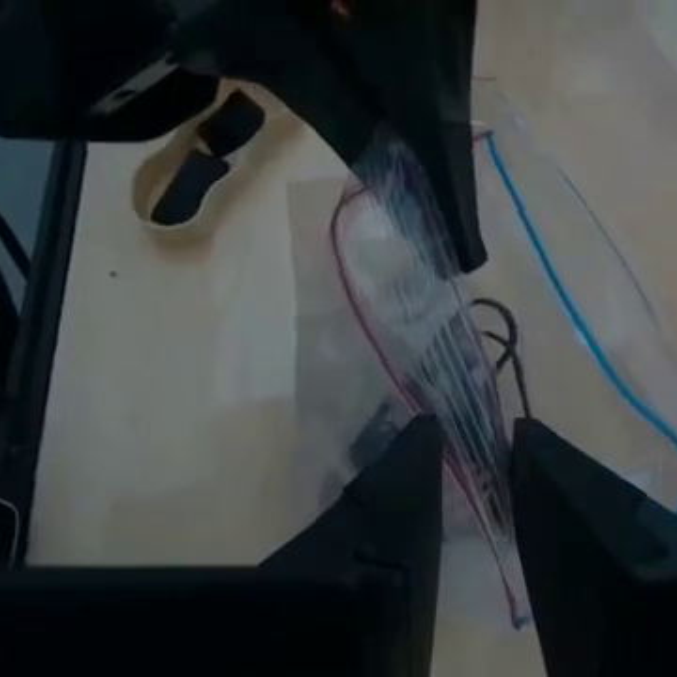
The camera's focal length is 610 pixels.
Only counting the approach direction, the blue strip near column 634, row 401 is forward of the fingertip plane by 14.3 cm.
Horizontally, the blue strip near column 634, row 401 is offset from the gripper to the right.
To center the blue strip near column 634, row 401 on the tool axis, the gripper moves 8.6 cm to the right and 6.1 cm down.
